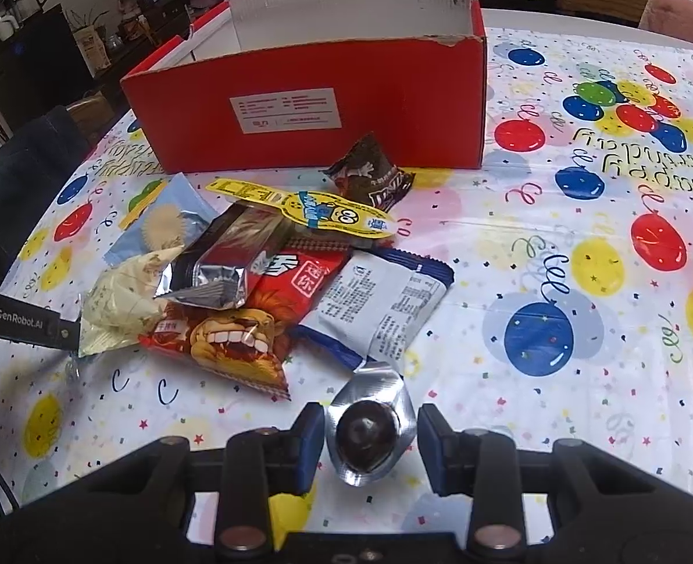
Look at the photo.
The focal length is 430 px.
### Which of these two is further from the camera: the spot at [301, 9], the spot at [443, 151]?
spot at [301, 9]

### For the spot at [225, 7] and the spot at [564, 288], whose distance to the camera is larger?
spot at [225, 7]

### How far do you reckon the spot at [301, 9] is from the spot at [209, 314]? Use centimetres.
37.7

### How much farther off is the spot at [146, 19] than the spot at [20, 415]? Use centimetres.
218.8

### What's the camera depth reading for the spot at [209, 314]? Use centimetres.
22.0

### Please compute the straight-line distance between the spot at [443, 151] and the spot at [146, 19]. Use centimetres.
316.5

